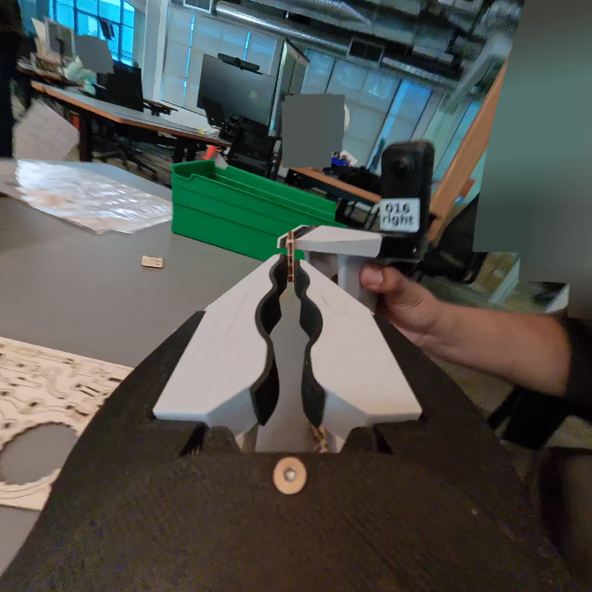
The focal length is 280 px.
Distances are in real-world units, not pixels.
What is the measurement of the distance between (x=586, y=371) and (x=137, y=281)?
0.476 m

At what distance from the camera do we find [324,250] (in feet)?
0.556

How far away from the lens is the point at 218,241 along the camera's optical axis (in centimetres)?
44.8

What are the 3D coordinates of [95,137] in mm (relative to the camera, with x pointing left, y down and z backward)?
(2601, -2075, -3510)

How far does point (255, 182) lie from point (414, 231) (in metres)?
0.415

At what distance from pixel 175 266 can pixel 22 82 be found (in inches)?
191.29

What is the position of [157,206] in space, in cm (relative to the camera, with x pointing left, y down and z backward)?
(26.3, -17.3, -52.1)

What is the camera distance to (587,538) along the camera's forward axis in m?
0.169

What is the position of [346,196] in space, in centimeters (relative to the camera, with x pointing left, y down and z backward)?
(-29.5, -59.8, -162.3)

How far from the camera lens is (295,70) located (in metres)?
1.083

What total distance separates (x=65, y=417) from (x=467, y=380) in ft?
6.833

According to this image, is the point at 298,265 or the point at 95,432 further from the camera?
the point at 298,265

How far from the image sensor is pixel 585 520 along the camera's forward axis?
176mm

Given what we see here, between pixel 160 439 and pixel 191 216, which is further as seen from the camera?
pixel 191 216

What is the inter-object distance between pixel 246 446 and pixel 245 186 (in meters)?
0.520

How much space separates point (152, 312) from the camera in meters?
0.271

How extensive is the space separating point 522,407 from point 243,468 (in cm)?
48.3

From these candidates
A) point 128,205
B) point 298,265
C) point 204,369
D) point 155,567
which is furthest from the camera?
point 128,205

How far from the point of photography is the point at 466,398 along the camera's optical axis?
0.069m

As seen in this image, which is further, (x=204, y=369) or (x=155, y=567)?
(x=204, y=369)

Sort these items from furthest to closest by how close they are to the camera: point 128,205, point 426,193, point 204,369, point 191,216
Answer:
1. point 128,205
2. point 191,216
3. point 426,193
4. point 204,369

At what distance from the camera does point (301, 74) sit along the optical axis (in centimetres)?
113.2

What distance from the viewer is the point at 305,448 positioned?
205 millimetres
